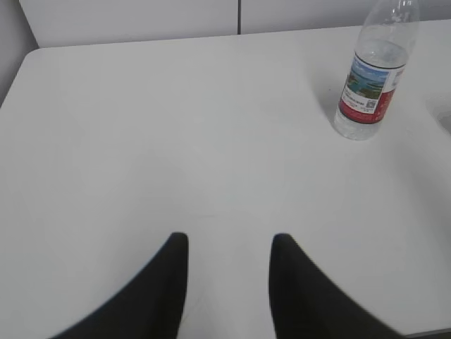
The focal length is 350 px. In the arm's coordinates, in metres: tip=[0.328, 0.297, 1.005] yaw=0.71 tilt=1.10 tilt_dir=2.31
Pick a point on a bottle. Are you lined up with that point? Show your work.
Bottle: at (370, 78)
Going straight down, the gripper lands: below the image
Gap right in the image ≈ 0.158 m
Gap up in the image ≈ 0.290 m
Image right, in the arm's axes = (cos(yaw), sin(yaw)) = (cos(0.71), sin(0.71)) = (0.758, 0.652)
Image up, in the arm's axes = (-sin(yaw), cos(yaw)) = (-0.652, 0.758)
Move = gap right × image right + gap up × image up = 0.158 × (0.758, 0.652) + 0.290 × (-0.652, 0.758) = (-0.069, 0.323) m
Target = tip + move = (0.328, 0.297) + (-0.069, 0.323) = (0.259, 0.620) m
Length of the move = √((-0.069)² + 0.323²) = 0.330 m
Lined up (within 0.02 m)? 0.330 ≥ 0.02, so no
